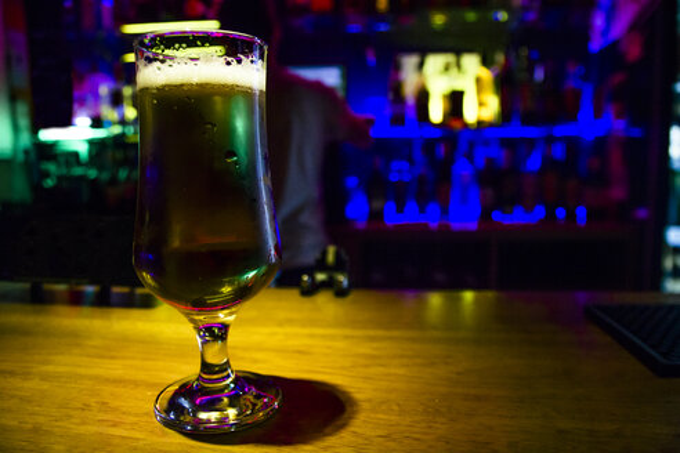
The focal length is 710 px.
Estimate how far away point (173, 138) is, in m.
0.355
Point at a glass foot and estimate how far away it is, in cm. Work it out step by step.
Pixel: (217, 403)
Edges: (155, 410), (279, 397)
Span in the image = √((279 − 155)² + (410 − 397)²) = 125 px
Physical span ≈ 6.3 cm
Depth = focal length × physical span ÷ span in the image = 710 × 6.3 ÷ 125 = 35.8 cm
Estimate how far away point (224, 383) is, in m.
0.366
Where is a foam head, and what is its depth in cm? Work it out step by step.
Pixel: (198, 66)
Edges: (137, 64), (264, 69)
Span in the image = √((264 − 137)² + (69 − 64)²) = 127 px
Physical span ≈ 6.3 cm
Depth = focal length × physical span ÷ span in the image = 710 × 6.3 ÷ 127 = 35.2 cm
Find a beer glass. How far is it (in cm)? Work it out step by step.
Pixel: (205, 211)
Edges: (196, 32), (216, 430)
Span in the image = √((216 − 196)² + (430 − 32)²) = 399 px
Physical span ≈ 20.0 cm
Depth = focal length × physical span ÷ span in the image = 710 × 20.0 ÷ 399 = 35.6 cm
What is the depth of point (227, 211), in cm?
35.5
